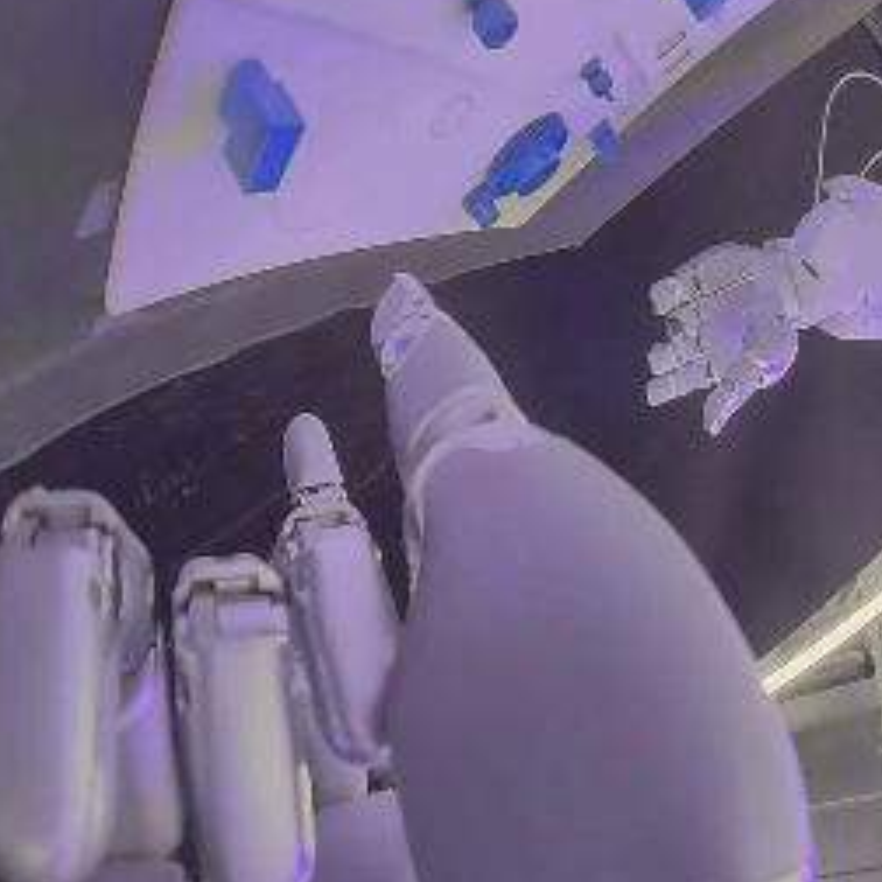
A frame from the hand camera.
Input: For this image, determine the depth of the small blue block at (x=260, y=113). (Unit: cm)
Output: approx. 9.9 cm
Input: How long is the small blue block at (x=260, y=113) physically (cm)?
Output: approx. 3.2 cm
